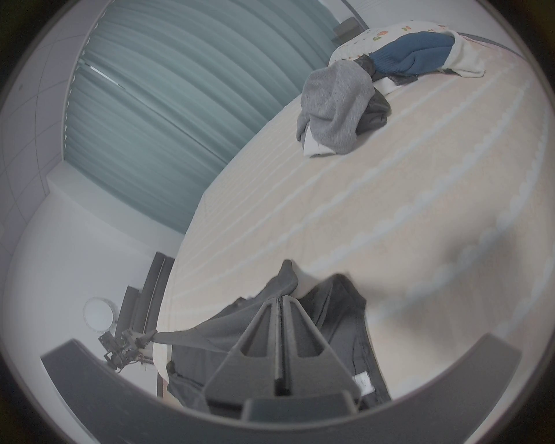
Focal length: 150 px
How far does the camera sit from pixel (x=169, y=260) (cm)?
193.8 centimeters

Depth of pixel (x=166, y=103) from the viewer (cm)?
93.6 centimeters

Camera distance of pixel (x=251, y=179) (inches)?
21.0 inches

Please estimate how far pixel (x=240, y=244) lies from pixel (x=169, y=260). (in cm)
227.8 centimeters

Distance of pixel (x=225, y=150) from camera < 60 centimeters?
no

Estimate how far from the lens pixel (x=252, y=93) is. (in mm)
1001 millimeters

